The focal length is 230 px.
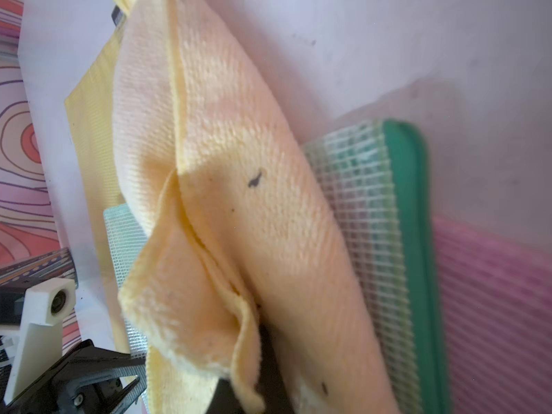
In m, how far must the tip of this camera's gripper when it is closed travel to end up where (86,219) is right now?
0.341

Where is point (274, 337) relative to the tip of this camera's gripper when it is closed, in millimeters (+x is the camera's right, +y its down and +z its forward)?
(6, -8, -15)

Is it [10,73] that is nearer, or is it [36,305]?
[36,305]

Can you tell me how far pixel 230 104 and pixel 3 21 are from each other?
2.095 ft

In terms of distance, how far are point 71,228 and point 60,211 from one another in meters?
0.076

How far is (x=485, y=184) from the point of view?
55mm

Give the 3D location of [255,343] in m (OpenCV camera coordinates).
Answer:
(-0.007, 0.040, 0.073)

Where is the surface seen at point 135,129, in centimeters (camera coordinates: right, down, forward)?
(-5.6, -2.9, 8.8)

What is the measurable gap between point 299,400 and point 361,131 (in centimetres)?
8.1

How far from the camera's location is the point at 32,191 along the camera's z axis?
1.563 ft

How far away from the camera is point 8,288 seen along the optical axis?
0.184 m

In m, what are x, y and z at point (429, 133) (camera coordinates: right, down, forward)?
(0.036, -0.016, 0.058)

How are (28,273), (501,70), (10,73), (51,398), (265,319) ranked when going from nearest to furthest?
1. (501,70)
2. (265,319)
3. (51,398)
4. (28,273)
5. (10,73)

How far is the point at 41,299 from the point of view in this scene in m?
0.187

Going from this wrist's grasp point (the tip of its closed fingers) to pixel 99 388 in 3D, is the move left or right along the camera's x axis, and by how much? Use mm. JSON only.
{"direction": "left", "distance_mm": 162}

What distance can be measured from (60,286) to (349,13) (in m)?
0.288

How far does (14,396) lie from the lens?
17.1 cm

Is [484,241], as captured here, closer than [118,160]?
Yes

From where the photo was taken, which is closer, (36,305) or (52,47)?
(36,305)

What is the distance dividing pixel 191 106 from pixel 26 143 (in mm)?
657

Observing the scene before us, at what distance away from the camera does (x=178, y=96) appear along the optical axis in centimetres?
7.6

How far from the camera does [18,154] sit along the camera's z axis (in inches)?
17.96

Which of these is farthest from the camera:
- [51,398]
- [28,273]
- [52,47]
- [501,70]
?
[28,273]

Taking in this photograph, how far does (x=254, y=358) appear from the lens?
0.070 meters

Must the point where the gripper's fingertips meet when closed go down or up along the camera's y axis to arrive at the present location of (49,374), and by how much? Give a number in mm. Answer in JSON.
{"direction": "down", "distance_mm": 88}

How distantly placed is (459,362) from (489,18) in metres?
0.078

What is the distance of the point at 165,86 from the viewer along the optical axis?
3.25 inches
